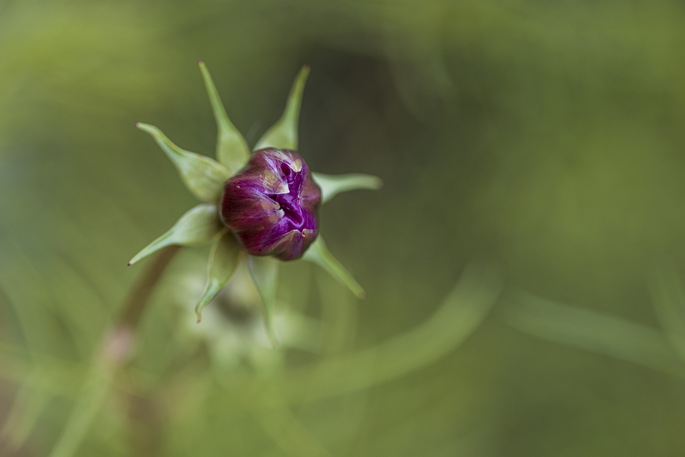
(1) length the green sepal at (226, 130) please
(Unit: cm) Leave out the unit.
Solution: 1.1
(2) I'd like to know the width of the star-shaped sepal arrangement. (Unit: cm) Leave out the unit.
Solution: 2.3
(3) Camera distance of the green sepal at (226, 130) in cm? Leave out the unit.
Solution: 7.4
